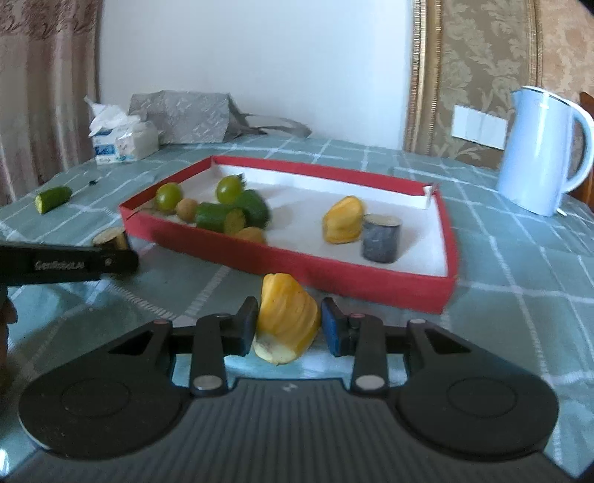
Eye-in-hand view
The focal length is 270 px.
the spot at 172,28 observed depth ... 73.1 centimetres
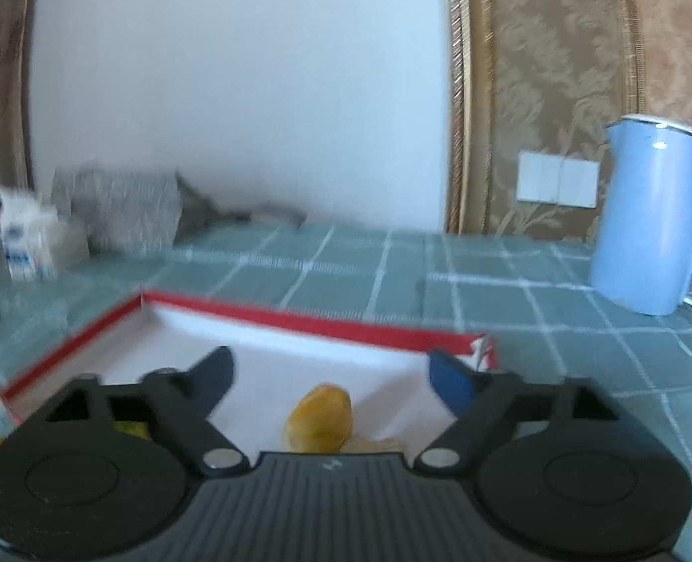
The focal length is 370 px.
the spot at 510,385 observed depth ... 8.3 centimetres
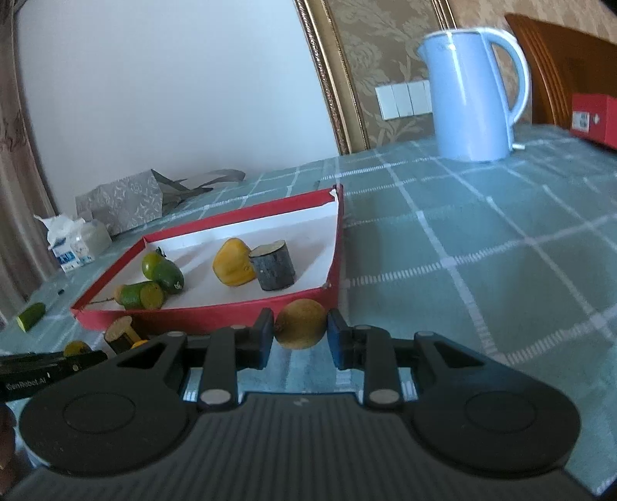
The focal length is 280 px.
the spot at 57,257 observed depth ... 51.5 centimetres
